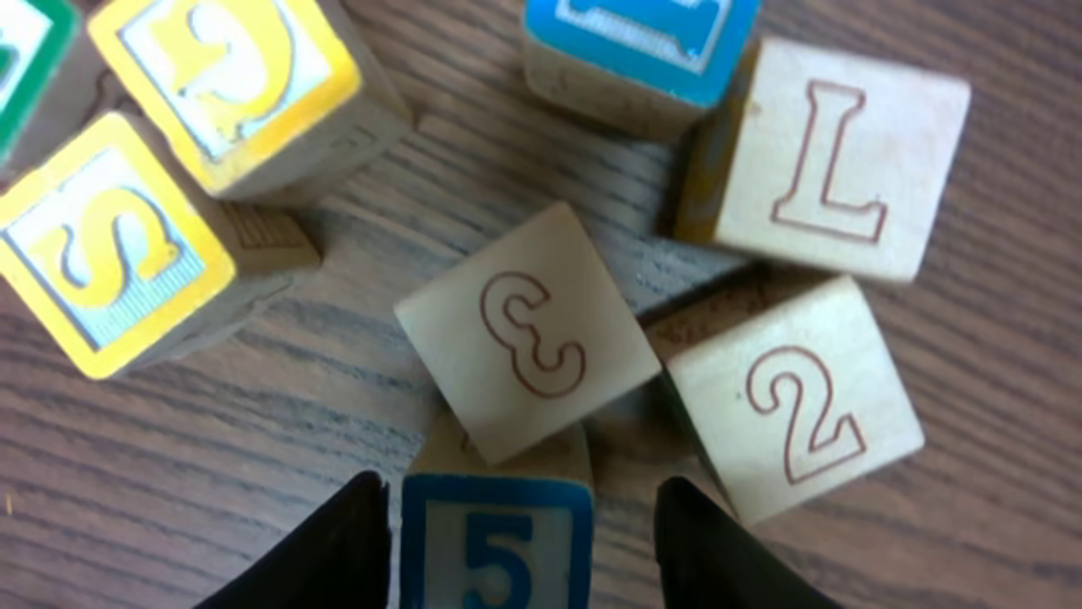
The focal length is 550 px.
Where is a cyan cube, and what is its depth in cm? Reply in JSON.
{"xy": [633, 60], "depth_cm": 7.6}
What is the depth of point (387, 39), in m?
0.105
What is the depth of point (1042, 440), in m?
0.111
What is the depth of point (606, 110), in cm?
9.6
